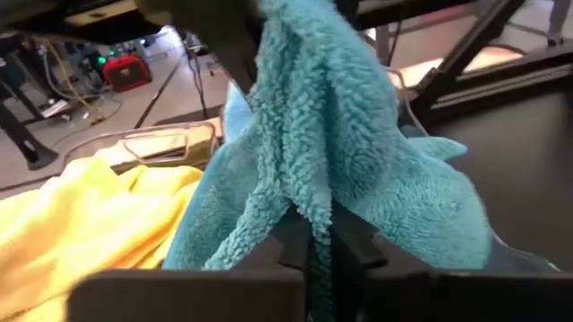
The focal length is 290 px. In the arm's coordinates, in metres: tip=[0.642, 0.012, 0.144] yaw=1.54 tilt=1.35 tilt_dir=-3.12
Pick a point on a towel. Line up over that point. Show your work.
Towel: at (320, 150)
Spot straight below the gripper: (315, 214)
Offset right in the picture ≈ 0.008 m
Offset up in the picture ≈ -0.006 m (measured in the arm's xy plane; from this camera angle, the point appears above the landing spot)
Picture right, in the arm's axes = (cos(yaw), sin(yaw)) = (cos(1.54), sin(1.54)) = (0.031, 1.000)
Picture up, in the arm's axes = (-sin(yaw), cos(yaw)) = (-1.000, 0.031)
Move = offset right × picture right + offset up × picture up = 0.008 × (0.031, 1.000) + (-0.006) × (-1.000, 0.031) = (0.006, 0.008) m
Target = tip + move = (0.642, 0.012) + (0.006, 0.008) = (0.648, 0.020) m
Distance to move = √(0.006² + 0.008²) = 0.010 m
Lined up already (within 0.02 m)? 0.010 < 0.02, so yes
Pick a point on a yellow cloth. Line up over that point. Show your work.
Yellow cloth: at (88, 224)
Spot straight below the gripper: (315, 214)
Offset right in the picture ≈ -0.146 m
Offset up in the picture ≈ 0.050 m (measured in the arm's xy plane; from this camera angle, the point appears below the landing spot)
Picture right, in the arm's axes = (cos(yaw), sin(yaw)) = (cos(1.54), sin(1.54)) = (0.031, 1.000)
Picture up, in the arm's axes = (-sin(yaw), cos(yaw)) = (-1.000, 0.031)
Move = offset right × picture right + offset up × picture up = -0.146 × (0.031, 1.000) + 0.050 × (-1.000, 0.031) = (-0.055, -0.144) m
Target = tip + move = (0.642, 0.012) + (-0.055, -0.144) = (0.587, -0.132) m
Distance to move = √((-0.055)² + (-0.144)²) = 0.154 m
Lined up already (within 0.02 m)? 0.154 ≥ 0.02, so no
